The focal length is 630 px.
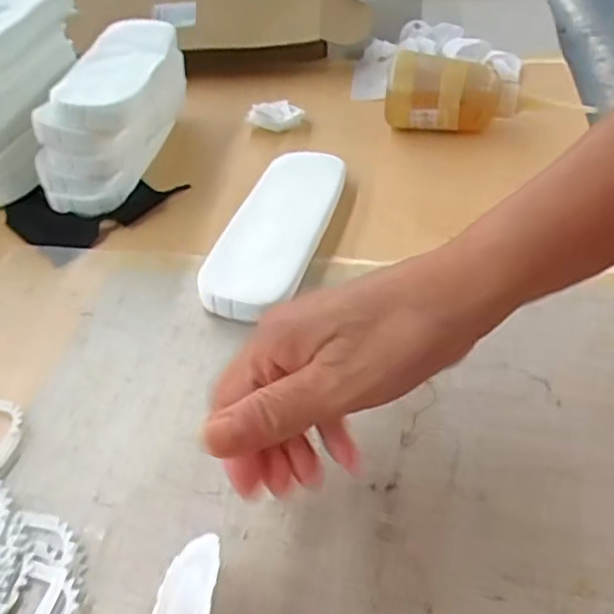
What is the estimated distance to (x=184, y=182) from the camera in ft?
1.806

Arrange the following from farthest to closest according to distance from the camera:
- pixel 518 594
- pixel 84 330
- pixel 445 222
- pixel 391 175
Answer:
pixel 391 175, pixel 445 222, pixel 84 330, pixel 518 594

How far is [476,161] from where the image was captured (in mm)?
559

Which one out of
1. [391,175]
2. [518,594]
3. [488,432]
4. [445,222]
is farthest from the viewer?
[391,175]

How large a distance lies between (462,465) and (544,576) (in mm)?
64

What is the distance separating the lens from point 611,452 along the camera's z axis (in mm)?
321

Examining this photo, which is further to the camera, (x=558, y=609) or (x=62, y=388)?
(x=62, y=388)

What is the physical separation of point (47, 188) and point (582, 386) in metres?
0.421

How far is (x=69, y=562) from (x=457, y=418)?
0.207 m

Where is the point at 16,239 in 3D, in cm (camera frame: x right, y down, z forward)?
(-23.0, -5.3, 50.0)

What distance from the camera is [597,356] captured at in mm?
368

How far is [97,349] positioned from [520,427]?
0.261 meters

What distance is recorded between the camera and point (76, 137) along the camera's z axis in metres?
0.476

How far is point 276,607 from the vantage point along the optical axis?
0.914 feet

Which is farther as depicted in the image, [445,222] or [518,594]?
[445,222]

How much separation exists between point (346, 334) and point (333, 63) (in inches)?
21.05

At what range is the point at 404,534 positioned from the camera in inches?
11.75

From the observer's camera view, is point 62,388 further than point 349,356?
Yes

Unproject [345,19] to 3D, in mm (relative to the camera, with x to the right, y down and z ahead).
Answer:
(43, -323, 710)

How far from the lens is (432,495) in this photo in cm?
31.3

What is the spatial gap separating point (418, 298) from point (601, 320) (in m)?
0.193

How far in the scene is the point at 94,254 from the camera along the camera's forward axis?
1.566 ft

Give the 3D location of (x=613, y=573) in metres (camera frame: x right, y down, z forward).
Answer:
(0.134, 0.117, 0.276)
